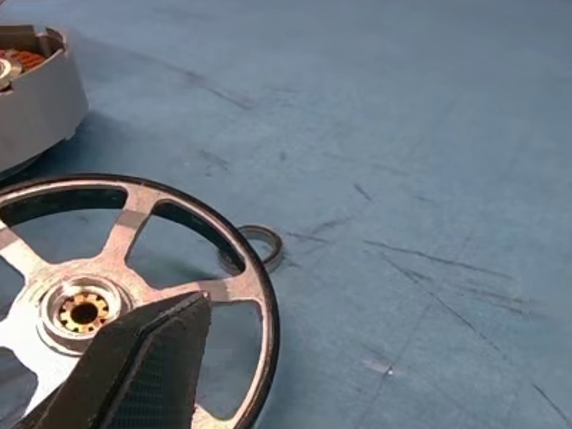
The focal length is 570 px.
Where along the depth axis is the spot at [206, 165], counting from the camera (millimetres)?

219 mm.

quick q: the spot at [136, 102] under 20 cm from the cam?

No.

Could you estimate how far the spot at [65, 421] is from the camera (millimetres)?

64 mm.

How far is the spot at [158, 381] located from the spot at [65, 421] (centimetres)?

1.6 cm.

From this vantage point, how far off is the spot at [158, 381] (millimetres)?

78 mm.

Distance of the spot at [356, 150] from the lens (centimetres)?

22.7 cm.

